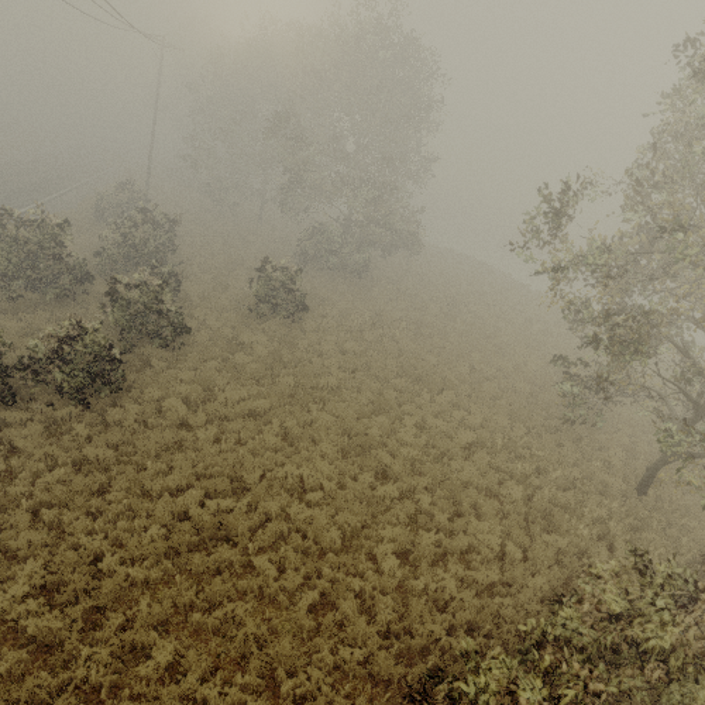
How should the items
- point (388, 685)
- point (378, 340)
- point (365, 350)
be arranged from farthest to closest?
point (378, 340), point (365, 350), point (388, 685)

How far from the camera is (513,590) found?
9173 millimetres

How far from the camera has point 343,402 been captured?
15.9 meters

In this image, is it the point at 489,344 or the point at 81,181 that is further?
the point at 81,181

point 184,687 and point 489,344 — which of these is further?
point 489,344

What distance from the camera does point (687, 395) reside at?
1128 cm

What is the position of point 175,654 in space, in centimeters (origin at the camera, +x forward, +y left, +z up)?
(740, 294, -508)

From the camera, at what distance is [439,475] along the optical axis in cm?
1228

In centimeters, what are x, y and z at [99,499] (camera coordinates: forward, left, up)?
(984, 538, -319)

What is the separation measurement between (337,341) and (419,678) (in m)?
13.8

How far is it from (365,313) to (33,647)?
1889 centimetres

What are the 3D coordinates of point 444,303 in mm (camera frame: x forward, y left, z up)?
(28825, -6004, 3027)

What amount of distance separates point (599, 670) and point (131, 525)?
347 inches

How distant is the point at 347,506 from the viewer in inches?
426

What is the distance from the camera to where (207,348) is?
16.8 m

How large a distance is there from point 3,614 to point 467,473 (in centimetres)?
1048

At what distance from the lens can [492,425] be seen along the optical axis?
1550 cm

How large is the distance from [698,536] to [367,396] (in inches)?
423

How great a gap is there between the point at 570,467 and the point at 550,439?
43.8 inches

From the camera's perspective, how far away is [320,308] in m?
23.3

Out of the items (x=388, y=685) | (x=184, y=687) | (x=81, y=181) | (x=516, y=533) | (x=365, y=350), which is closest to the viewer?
(x=184, y=687)

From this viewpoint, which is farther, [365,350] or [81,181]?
[81,181]

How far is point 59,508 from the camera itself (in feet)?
32.4
